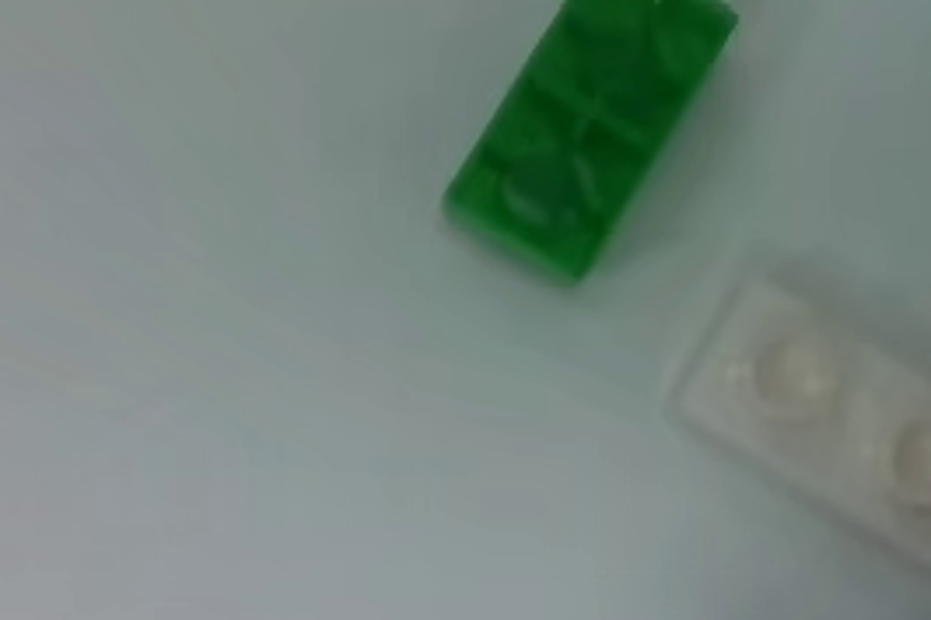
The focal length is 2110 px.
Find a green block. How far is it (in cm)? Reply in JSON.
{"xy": [600, 96], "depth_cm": 21.2}
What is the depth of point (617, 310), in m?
0.22
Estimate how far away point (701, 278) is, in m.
0.22
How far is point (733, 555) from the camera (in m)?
0.21
